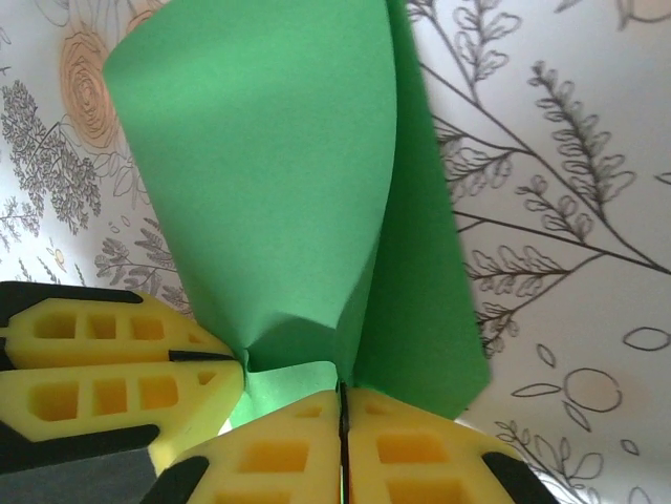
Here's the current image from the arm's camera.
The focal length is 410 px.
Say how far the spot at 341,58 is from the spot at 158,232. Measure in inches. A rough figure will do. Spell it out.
Four inches

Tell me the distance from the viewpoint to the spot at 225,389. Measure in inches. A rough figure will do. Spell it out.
Five inches

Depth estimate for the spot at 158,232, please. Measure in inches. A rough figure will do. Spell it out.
Six inches

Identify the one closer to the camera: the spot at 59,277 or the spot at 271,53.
The spot at 271,53

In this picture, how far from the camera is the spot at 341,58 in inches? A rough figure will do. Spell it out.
Three inches

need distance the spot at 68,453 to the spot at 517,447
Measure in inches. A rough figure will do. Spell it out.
Four inches

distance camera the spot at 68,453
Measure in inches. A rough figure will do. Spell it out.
Three inches

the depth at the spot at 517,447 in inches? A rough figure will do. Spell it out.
Three inches

